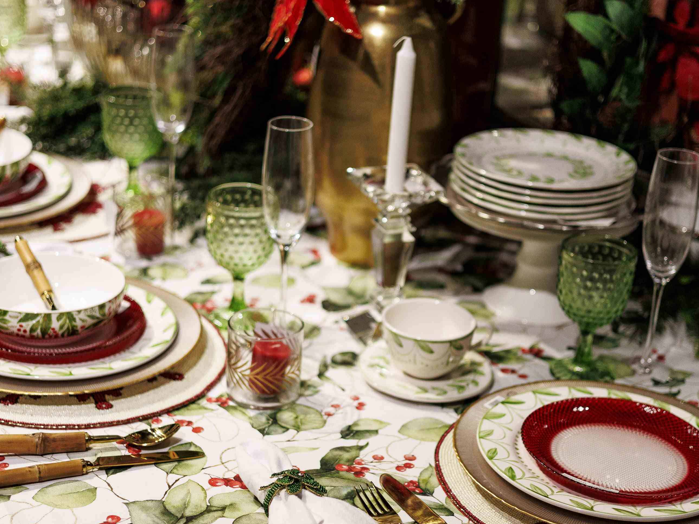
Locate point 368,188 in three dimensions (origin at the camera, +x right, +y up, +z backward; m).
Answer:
(0.03, 0.10, -1.35)

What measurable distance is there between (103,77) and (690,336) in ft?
3.91

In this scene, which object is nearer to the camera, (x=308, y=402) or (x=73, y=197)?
(x=308, y=402)

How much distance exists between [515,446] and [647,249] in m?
0.35

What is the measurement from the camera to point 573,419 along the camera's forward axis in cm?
109

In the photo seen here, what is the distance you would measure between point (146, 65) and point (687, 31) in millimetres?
900

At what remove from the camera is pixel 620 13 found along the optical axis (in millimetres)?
1423

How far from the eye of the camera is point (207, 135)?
1668 millimetres

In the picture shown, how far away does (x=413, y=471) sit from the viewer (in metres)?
1.05

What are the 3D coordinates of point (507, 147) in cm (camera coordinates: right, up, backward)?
(24, 17, -149)

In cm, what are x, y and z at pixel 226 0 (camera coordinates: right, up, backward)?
(-20, 42, -158)

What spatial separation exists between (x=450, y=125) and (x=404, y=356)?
0.46m

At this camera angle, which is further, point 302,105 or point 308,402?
point 302,105

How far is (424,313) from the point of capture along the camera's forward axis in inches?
50.1

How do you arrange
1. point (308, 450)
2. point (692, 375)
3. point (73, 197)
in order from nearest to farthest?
point (308, 450) → point (692, 375) → point (73, 197)

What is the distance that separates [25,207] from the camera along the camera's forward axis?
1516 mm

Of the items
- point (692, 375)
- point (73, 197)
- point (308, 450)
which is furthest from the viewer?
point (73, 197)

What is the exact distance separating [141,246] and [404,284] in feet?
1.33

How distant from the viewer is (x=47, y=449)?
1.01m

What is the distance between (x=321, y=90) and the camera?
4.83 feet

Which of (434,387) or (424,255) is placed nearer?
(434,387)

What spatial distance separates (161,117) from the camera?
5.02 ft

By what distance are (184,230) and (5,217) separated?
27cm
